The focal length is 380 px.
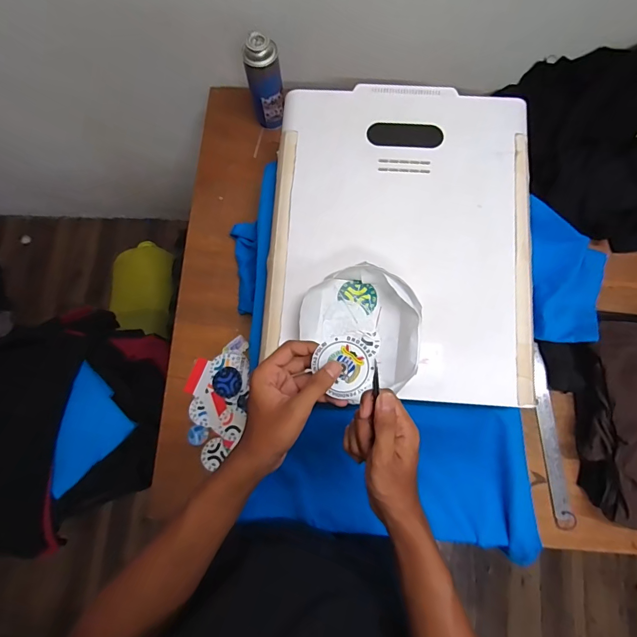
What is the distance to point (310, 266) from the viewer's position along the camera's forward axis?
0.58 m

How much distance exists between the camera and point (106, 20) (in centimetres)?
130.7

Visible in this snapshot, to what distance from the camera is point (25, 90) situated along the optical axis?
1.35 metres

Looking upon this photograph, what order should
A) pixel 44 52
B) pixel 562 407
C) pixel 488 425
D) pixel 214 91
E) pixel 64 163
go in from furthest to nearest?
1. pixel 64 163
2. pixel 44 52
3. pixel 214 91
4. pixel 562 407
5. pixel 488 425

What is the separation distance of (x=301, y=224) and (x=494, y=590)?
1452 millimetres

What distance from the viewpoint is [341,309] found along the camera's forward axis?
57.0 centimetres

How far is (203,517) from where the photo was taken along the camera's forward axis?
36.9 cm

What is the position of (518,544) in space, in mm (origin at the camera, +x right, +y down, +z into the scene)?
(341, 385, 647)

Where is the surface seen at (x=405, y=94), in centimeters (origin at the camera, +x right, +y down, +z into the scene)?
(14.8, -37.8, 64.1)

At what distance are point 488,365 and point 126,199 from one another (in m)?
1.83

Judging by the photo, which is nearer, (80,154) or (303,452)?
(303,452)

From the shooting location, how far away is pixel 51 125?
1500mm

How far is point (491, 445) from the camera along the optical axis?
24.76 inches

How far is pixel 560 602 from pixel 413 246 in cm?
149.1

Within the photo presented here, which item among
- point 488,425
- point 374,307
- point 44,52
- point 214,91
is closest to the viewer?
point 374,307

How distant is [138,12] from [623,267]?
170.3cm

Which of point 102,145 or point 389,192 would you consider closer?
point 389,192

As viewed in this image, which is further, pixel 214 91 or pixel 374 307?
pixel 214 91

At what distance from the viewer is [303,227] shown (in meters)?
0.59

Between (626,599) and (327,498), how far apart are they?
137.3 cm

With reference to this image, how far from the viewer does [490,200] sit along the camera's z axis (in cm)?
59.2

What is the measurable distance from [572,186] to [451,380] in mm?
452

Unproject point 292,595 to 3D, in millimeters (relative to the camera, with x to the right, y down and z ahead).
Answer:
(-27, 287, 393)
